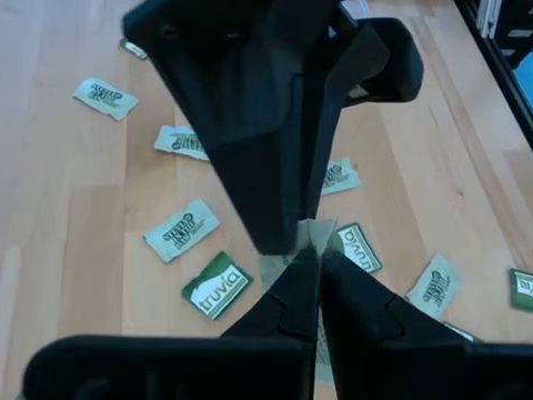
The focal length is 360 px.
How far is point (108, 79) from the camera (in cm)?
38.4
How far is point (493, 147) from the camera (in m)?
0.427
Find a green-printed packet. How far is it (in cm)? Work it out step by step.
Location: (217, 287)
Edge pixels: (196, 307), (235, 265)
Apparent size = sqrt((235 - 196)^2 + (307 - 265)^2) = 57 px
Real size ≈ 4.8 cm
Distance = focal length * real size / apparent size = 360 * 4.8 / 57 = 30.3 cm
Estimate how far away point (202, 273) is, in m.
0.308
